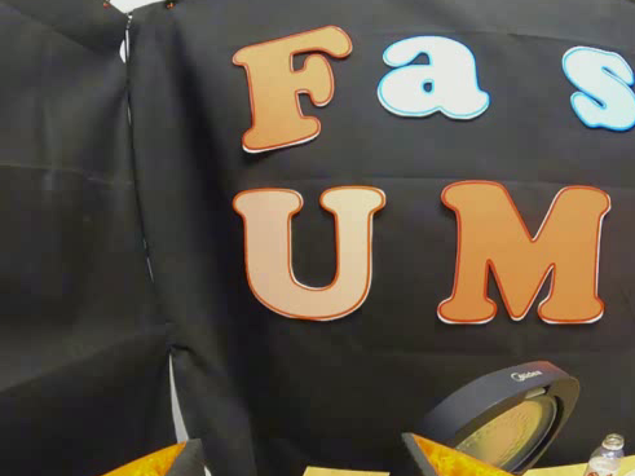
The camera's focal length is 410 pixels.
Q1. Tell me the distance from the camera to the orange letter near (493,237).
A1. 28.9 inches.

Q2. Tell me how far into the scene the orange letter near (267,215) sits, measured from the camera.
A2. 34.6 inches.

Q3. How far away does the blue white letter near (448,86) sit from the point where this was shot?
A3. 29.1 inches.

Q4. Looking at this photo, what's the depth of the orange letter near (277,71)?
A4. 32.9 inches.

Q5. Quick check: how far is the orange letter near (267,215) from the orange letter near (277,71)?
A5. 14.8 inches.

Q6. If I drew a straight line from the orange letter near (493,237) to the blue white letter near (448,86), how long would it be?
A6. 14.5 inches.

